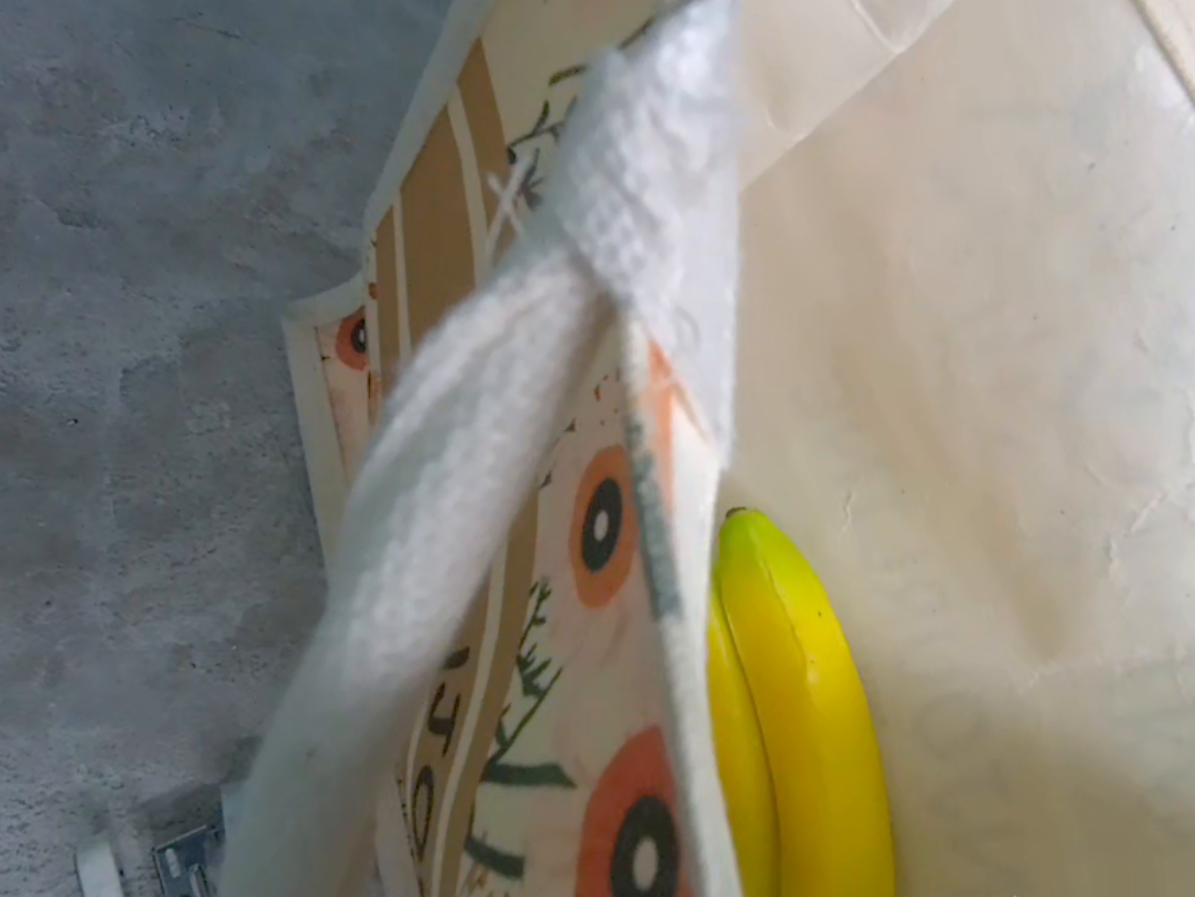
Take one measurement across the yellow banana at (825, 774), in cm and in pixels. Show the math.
True span ≈ 3.9 cm
Edge pixels: (771, 784), (884, 764)
Apparent span = √((884 - 771)² + (784 - 764)²) = 115 px
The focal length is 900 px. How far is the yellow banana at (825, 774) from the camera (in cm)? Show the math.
Distance = focal length · true span / apparent span = 900 · 3.9 / 115 = 30.5 cm
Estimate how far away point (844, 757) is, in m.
0.297
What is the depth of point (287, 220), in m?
0.365
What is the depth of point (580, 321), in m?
0.085
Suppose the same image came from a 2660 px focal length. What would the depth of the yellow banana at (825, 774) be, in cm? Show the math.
Distance = focal length · true span / apparent span = 2660 · 3.9 / 115 = 90.2 cm
